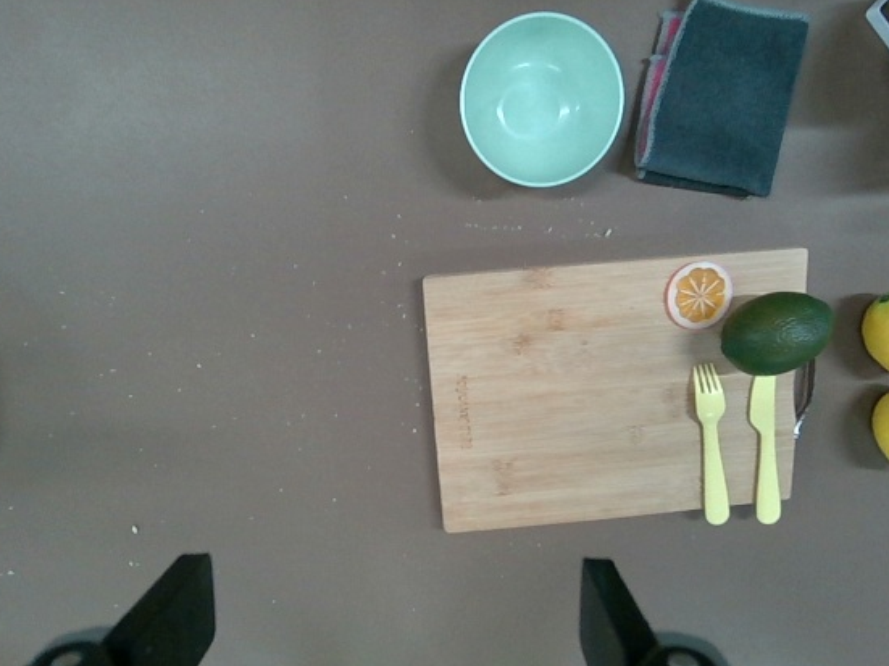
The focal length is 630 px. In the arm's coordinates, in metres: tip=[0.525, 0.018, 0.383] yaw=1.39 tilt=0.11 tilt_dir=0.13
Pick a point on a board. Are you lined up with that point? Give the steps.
Board: at (570, 392)
Spot straight below the gripper: (412, 318)
Offset right in the picture ≈ 0.137 m
Offset up in the picture ≈ -0.066 m
Picture right, in the arm's axes = (cos(yaw), sin(yaw)) = (cos(1.39), sin(1.39)) = (0.180, 0.984)
Picture up, in the arm's axes = (-sin(yaw), cos(yaw)) = (-0.984, 0.180)
Move = offset right × picture right + offset up × picture up = 0.137 × (0.180, 0.984) + (-0.066) × (-0.984, 0.180) = (0.090, 0.123) m
Goal = tip + move = (0.525, 0.018) + (0.090, 0.123) = (0.615, 0.141) m
Length of the move = √(0.090² + 0.123²) = 0.152 m
Lined up (within 0.02 m)? 0.152 ≥ 0.02, so no
